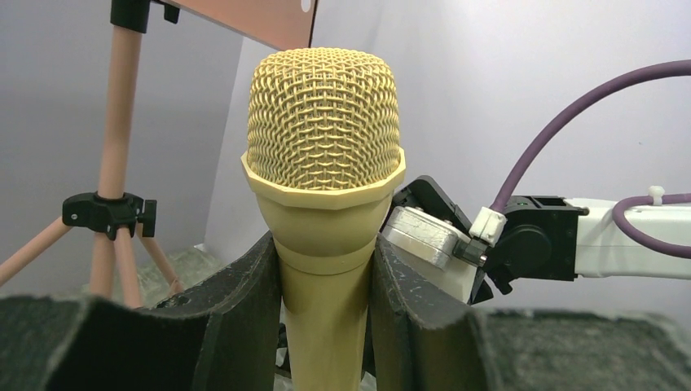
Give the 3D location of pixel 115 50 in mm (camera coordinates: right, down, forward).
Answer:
(-175, -113, 266)

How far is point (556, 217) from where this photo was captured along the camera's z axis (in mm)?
268

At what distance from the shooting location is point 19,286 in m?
0.50

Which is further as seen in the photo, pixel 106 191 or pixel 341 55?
pixel 106 191

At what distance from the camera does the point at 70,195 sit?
519 mm

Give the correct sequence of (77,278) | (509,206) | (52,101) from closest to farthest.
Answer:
1. (509,206)
2. (52,101)
3. (77,278)

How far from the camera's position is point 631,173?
20.57 inches

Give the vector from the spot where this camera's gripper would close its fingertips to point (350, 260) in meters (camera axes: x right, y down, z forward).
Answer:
(0.008, 0.002, -0.038)

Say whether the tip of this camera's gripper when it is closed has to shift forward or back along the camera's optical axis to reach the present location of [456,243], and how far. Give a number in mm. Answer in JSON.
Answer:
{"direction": "forward", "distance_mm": 61}

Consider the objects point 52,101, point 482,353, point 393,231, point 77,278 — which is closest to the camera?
point 482,353

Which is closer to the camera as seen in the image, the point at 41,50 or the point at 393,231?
the point at 393,231

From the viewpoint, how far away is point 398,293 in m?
0.09

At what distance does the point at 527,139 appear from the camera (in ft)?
1.85

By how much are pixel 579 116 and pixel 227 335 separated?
0.62m

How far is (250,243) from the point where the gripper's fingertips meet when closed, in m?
0.68

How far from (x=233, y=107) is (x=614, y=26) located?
0.68 meters

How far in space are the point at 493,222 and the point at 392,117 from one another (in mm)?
140

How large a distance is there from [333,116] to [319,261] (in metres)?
0.04

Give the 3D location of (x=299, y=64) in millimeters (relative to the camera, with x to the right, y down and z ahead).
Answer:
(-12, -34, 90)

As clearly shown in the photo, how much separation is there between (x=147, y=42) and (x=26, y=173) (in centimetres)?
24.9

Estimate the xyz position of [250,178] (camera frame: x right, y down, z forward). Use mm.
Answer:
(-26, -5, 98)

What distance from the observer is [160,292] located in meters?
0.62

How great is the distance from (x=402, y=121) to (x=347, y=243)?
55.8 centimetres

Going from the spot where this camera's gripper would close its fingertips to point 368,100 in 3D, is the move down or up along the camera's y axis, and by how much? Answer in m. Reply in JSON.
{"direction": "up", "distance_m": 0.043}

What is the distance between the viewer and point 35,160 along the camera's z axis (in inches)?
18.05

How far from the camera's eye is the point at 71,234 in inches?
21.37

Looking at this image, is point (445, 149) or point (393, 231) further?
point (445, 149)
